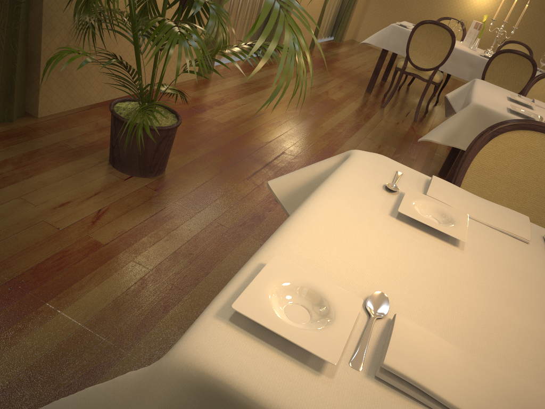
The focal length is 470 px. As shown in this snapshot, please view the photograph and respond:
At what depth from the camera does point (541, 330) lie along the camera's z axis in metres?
0.86

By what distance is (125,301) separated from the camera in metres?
1.65

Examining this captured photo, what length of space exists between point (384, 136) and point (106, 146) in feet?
8.12

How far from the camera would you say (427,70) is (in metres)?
4.69

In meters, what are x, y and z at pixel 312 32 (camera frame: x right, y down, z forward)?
(0.15, -0.63, 1.74)

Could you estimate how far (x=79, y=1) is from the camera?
206 centimetres

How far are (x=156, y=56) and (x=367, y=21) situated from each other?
6944mm

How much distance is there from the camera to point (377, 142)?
3.93 metres

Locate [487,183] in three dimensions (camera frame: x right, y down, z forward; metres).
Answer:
(0.73, -0.07, 1.60)

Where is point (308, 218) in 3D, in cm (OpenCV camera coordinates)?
(7, 3, 96)

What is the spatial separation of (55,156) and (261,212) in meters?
1.04

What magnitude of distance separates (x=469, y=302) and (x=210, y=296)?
43.8 inches

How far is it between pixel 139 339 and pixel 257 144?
6.16 feet

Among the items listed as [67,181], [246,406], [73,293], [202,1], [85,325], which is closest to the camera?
[246,406]

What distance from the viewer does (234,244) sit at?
2125 millimetres

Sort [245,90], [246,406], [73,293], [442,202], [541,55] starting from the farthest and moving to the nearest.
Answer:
1. [541,55]
2. [245,90]
3. [73,293]
4. [442,202]
5. [246,406]

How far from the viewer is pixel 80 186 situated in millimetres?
2153

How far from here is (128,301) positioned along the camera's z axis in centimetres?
165

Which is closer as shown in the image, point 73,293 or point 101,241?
point 73,293

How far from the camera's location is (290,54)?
1.65 meters

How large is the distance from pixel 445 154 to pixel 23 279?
11.8ft

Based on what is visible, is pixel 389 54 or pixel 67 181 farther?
pixel 389 54
